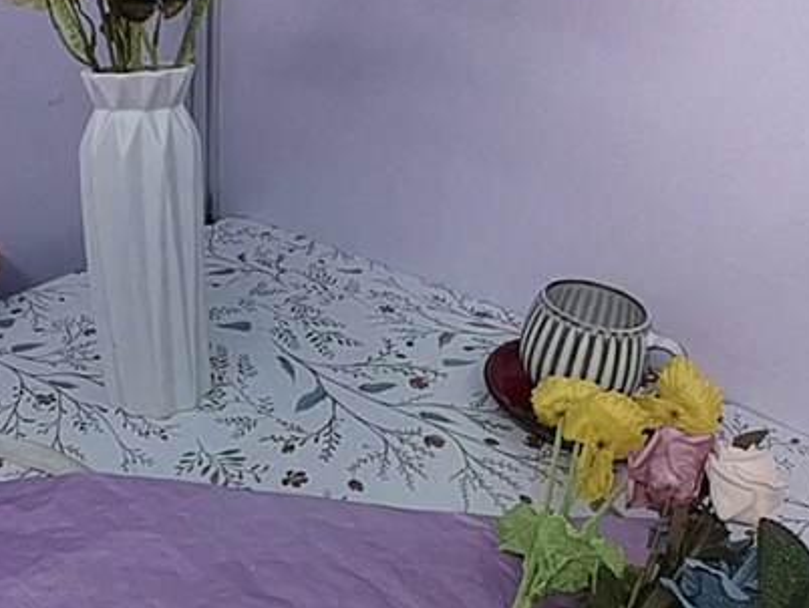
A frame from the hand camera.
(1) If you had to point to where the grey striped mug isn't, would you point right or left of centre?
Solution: Left
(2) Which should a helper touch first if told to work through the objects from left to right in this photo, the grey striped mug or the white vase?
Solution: The white vase
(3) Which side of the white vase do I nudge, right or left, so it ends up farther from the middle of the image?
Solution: Right
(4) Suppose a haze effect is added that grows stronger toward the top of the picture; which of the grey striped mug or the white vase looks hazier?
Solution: The white vase
